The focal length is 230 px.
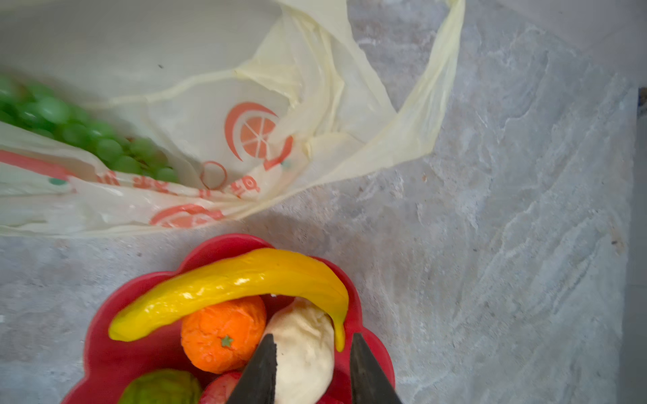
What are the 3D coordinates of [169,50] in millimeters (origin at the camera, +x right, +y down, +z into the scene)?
(-161, -168, 253)

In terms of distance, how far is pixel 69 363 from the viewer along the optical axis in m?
0.20

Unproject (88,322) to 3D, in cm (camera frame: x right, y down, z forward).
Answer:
(-20.7, 9.4, 20.7)

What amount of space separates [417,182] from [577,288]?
0.875 ft

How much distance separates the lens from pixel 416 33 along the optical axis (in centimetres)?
31.7

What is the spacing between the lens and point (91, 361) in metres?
0.17

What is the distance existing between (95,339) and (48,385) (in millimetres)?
94

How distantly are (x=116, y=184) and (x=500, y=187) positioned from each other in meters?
0.42

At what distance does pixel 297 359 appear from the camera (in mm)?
169

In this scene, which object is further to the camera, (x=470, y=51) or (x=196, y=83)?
(x=470, y=51)

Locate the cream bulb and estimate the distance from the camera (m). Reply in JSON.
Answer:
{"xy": [301, 363], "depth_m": 0.169}

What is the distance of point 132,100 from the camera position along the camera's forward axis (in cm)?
23.9

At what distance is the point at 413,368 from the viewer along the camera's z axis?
25.4cm

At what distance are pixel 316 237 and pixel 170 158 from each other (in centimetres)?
17.3

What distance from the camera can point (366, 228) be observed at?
0.873 ft

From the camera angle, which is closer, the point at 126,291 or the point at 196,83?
the point at 126,291

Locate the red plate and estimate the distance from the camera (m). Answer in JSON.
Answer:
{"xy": [104, 349], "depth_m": 0.170}

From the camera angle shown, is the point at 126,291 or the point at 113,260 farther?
the point at 113,260

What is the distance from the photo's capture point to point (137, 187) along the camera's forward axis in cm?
16.6
